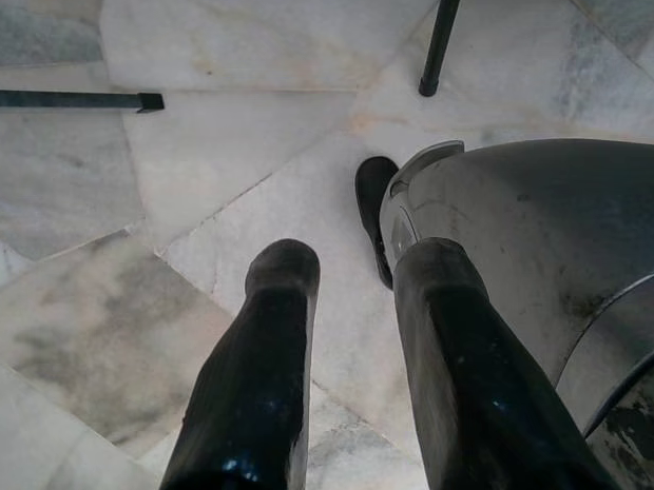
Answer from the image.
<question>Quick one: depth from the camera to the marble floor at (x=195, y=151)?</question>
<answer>0.570 meters</answer>
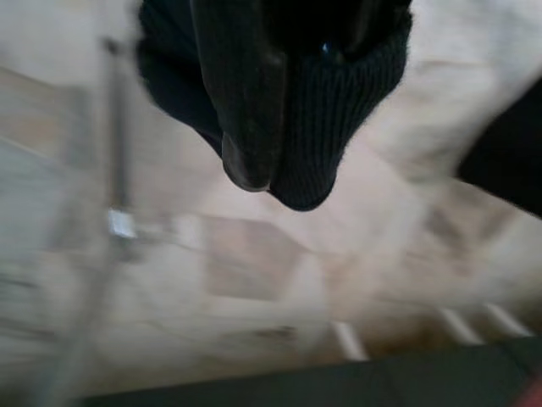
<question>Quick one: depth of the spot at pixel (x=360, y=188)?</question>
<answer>0.845 meters</answer>
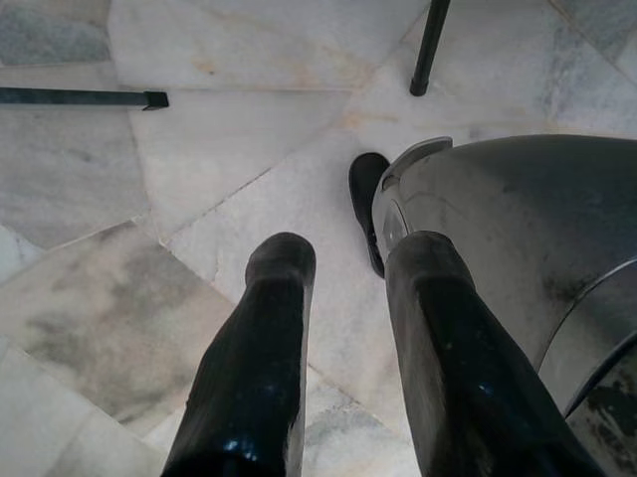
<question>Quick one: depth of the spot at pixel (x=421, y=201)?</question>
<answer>0.187 meters</answer>
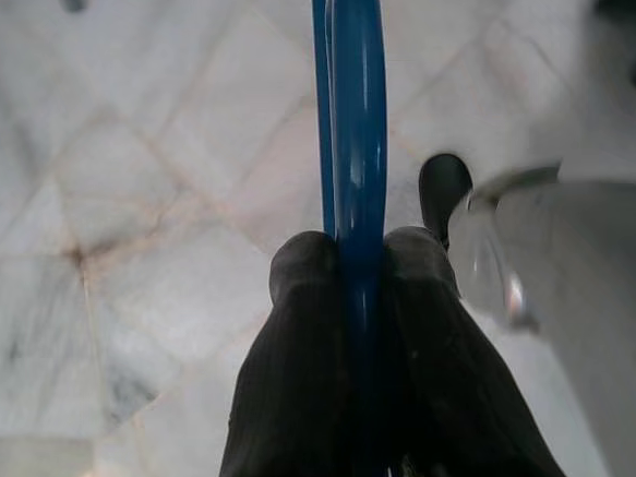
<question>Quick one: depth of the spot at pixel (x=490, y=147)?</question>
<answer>0.563 meters</answer>
